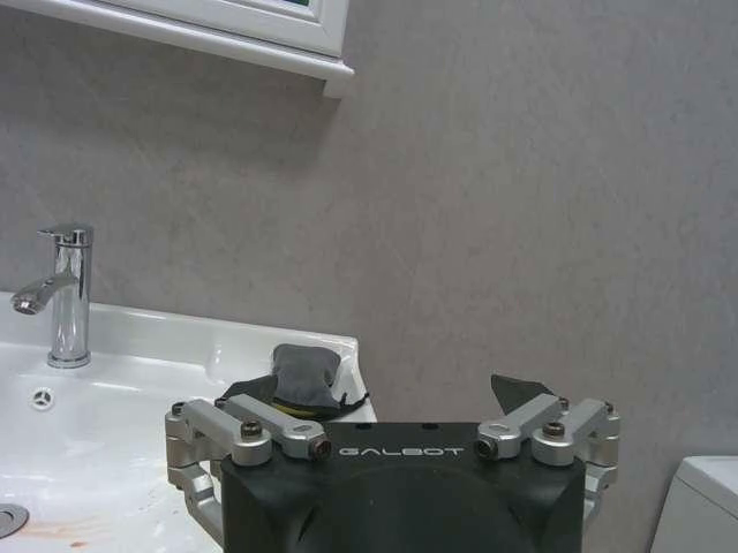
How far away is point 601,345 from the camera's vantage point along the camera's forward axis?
803 mm

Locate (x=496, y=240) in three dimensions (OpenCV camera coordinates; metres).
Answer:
(0.220, -0.065, 0.743)

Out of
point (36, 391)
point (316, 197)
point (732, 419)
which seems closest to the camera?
point (36, 391)

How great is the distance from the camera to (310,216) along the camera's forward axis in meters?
0.692

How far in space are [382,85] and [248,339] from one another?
0.434 metres

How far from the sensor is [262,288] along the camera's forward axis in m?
0.702

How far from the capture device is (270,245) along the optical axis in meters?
0.691

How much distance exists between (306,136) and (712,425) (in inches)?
36.52

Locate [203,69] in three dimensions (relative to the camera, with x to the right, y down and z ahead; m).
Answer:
(-0.227, -0.297, 0.631)

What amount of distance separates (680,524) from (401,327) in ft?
2.155

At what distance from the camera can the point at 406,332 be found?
2.474 feet

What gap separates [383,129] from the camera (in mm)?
684

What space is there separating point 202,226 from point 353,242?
230 mm

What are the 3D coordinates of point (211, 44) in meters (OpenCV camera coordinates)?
(-0.182, -0.281, 0.532)

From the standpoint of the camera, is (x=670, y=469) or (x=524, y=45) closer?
(x=524, y=45)

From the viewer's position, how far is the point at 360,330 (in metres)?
0.742

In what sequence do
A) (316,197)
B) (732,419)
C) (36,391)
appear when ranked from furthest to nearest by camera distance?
(732,419) > (316,197) > (36,391)

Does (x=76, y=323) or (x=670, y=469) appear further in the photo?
(x=670, y=469)

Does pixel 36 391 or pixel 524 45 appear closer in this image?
pixel 36 391

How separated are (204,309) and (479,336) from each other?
455mm

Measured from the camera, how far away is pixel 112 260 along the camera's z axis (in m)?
0.659

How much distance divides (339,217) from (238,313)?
22.0cm

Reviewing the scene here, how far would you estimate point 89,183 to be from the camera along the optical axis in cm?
63.5
